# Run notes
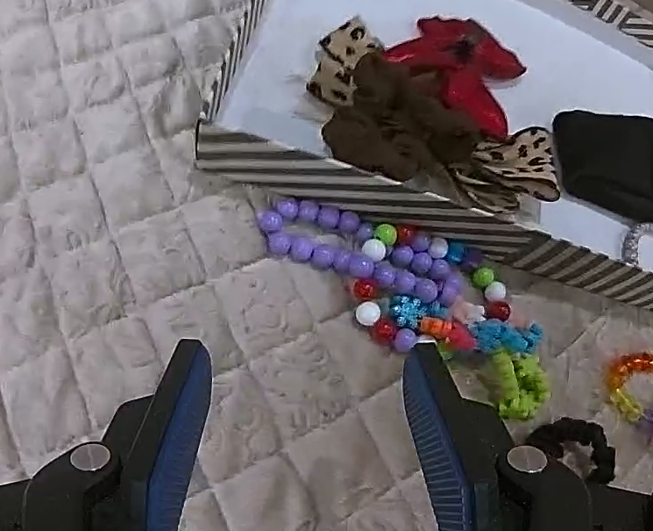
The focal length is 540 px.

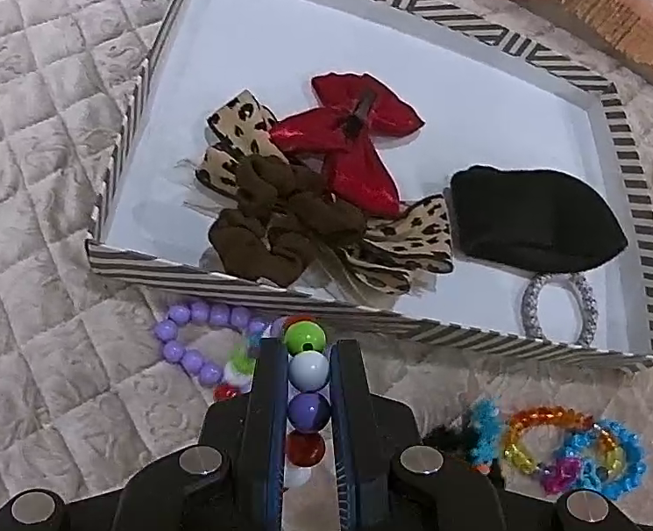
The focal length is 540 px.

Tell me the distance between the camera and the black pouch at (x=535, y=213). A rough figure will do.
29 centimeters.
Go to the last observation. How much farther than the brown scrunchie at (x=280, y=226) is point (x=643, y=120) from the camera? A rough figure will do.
21 centimeters.
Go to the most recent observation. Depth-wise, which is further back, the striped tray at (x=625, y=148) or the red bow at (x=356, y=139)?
The striped tray.
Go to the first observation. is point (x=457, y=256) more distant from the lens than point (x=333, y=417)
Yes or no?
Yes.
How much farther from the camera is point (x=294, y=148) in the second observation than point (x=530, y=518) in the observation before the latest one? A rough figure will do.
19 centimeters.
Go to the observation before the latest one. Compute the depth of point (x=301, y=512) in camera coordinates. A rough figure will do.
18 centimeters.
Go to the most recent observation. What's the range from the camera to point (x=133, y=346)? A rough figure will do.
22 centimeters.
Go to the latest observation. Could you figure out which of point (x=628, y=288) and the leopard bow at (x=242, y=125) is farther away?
Point (x=628, y=288).
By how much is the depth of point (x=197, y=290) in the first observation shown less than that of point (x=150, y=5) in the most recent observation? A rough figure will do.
9 centimeters.
